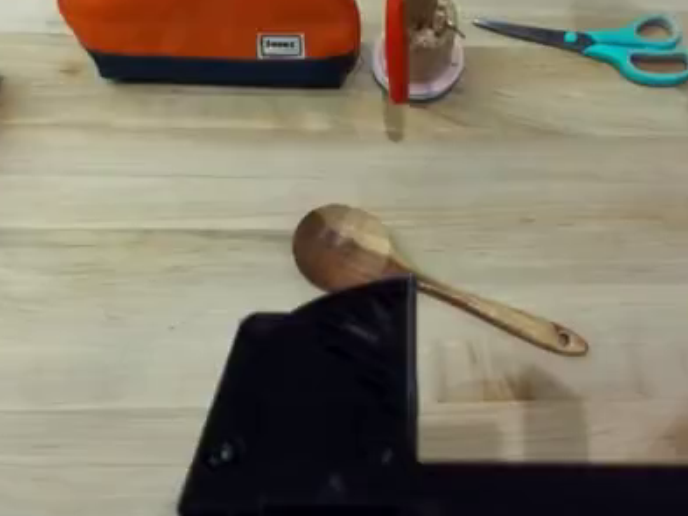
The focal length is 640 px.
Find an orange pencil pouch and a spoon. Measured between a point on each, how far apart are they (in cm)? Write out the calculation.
Orange pencil pouch: pixel (205, 21), depth ≈ 50.0 cm
Spoon: pixel (433, 287), depth ≈ 49.8 cm
Offset across the image ≈ 27.4 cm
Depth offset = 50.0 - 49.8 = 0.2 cm
Straight-line distance = sqrt(offset across the image^2 + depth offset^2) = sqrt(27.4^2 + 0.2^2) = 27.4 cm
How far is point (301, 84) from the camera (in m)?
0.559
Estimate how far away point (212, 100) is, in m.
0.550
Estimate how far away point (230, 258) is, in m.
0.500
